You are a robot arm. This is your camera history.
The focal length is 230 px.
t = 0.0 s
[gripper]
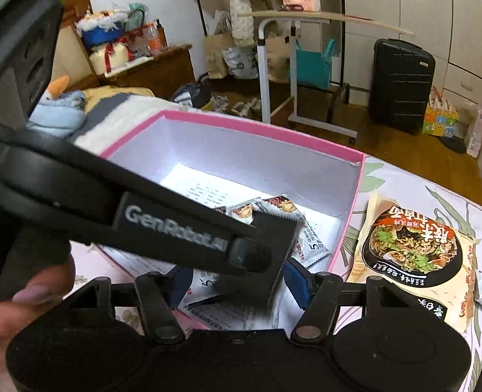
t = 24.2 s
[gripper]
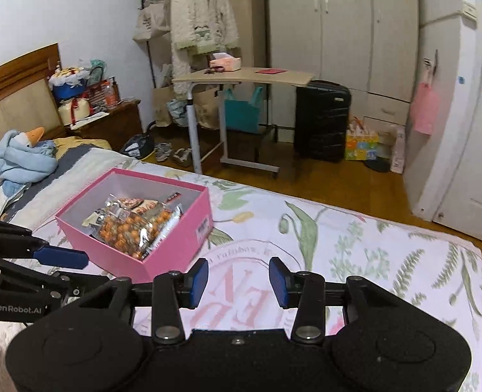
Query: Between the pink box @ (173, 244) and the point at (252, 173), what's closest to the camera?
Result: the pink box @ (173, 244)
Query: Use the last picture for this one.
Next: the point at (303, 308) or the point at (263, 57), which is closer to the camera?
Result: the point at (303, 308)
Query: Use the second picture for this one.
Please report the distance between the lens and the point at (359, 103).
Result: 149.2 cm
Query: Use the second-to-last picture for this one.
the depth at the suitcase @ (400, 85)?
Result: 100.5 cm
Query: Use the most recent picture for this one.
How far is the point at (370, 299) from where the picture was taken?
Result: 7.4 cm
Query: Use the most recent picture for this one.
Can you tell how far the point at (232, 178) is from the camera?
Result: 144.9 cm
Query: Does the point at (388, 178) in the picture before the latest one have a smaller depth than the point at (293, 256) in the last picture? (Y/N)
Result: Y
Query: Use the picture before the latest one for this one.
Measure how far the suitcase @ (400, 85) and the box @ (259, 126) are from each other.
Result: 126.2 cm
